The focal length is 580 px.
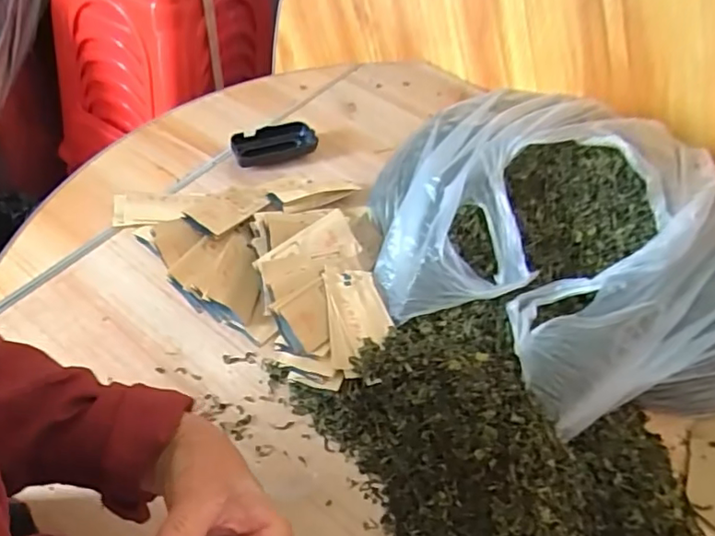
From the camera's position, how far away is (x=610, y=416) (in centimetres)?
56.7

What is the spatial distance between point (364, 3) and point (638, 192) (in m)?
0.537

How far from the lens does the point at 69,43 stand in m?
1.108

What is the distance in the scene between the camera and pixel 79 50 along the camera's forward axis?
3.590 feet

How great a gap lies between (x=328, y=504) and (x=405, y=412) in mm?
106

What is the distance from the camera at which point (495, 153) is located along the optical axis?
0.632 metres

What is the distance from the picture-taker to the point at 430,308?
1.902 feet

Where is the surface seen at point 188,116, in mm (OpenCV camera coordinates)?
(-238, -210, 799)

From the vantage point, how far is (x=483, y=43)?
93.3 centimetres

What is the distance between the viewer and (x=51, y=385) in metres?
0.320

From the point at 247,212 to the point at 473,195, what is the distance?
239 mm

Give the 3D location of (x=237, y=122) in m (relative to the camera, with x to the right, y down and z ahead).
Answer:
(-0.166, -0.195, 0.784)

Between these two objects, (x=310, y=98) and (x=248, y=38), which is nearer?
(x=310, y=98)

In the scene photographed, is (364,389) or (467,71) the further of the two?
(467,71)

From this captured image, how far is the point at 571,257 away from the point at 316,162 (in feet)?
1.064

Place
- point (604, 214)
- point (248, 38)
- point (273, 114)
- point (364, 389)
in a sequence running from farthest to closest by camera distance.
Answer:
point (248, 38) > point (273, 114) > point (604, 214) > point (364, 389)

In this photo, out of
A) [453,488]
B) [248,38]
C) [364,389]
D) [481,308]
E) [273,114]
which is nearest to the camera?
[453,488]

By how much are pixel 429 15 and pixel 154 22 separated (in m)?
0.473

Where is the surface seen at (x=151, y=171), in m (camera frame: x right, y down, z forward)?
(-0.265, -0.123, 0.719)

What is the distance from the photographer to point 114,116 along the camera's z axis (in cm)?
115.5

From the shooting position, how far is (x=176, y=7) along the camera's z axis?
0.997 metres

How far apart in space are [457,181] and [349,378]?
23.0cm

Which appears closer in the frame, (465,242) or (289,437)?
(289,437)
